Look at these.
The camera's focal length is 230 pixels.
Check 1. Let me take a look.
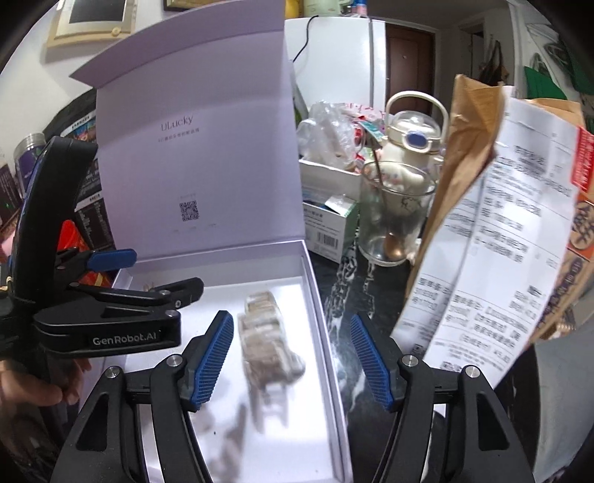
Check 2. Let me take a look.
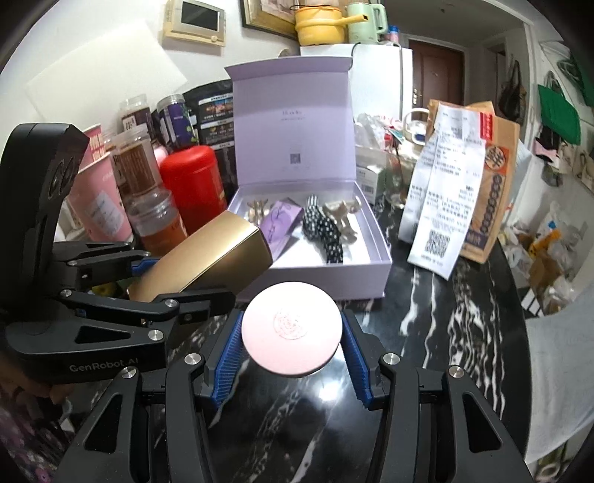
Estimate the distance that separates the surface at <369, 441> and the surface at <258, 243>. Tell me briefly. approx 20.1 cm
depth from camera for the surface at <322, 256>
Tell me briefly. About 33.5 cm.
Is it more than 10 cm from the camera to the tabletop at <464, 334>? yes
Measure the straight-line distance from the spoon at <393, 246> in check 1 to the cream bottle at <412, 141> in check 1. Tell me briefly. Around 14.3 cm, point to point.
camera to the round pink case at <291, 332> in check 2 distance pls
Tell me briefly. Somewhere near 10.3 cm.
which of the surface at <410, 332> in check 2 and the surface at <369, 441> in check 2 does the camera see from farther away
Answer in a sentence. It's the surface at <410, 332> in check 2.
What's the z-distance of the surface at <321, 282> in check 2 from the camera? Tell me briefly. Somewhere near 25.8 cm.
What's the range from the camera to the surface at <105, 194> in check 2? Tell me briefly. Roughly 21.0 cm from the viewpoint.
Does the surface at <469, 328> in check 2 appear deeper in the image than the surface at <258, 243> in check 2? yes
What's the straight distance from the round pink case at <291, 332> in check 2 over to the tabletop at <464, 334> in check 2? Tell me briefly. Somewhere around 24.9 cm.
